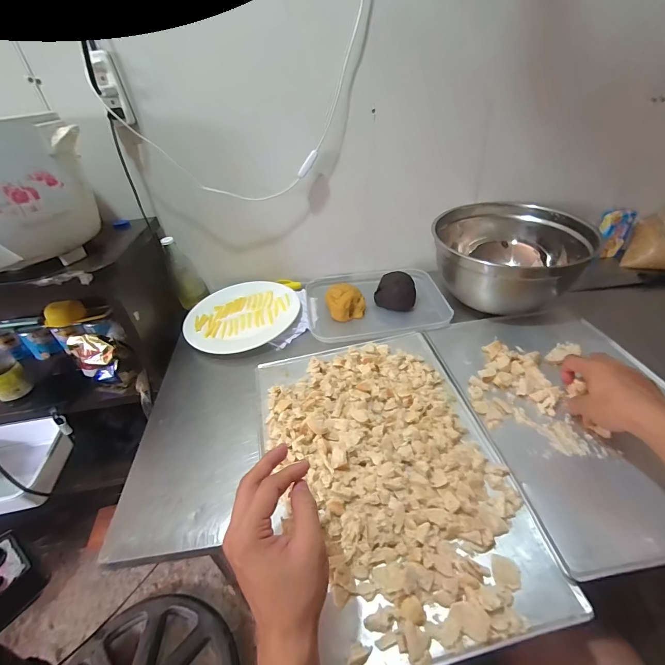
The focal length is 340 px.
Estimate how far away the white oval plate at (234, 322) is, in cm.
77.9
